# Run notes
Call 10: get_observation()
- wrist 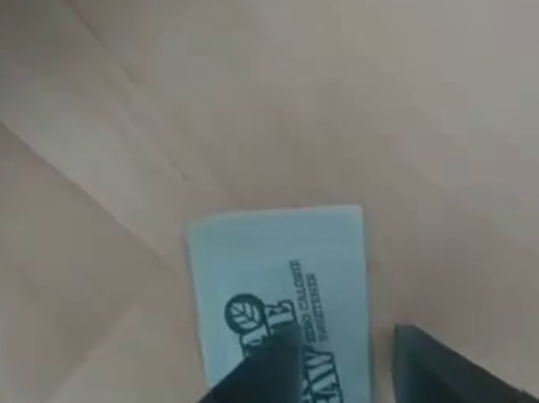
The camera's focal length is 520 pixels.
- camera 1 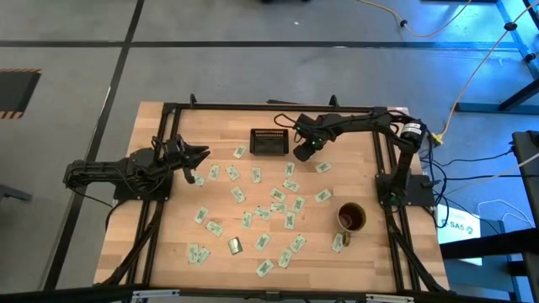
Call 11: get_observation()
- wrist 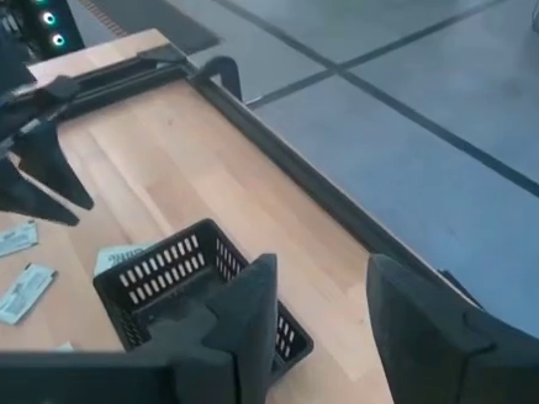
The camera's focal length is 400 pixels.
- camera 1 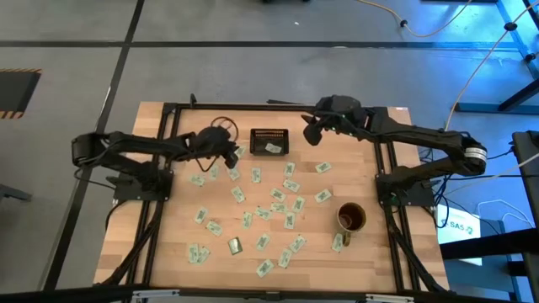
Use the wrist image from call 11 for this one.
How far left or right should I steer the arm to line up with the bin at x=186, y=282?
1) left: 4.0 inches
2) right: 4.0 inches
1

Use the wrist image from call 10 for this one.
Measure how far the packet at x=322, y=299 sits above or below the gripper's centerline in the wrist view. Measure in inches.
Up: 0.6 inches.

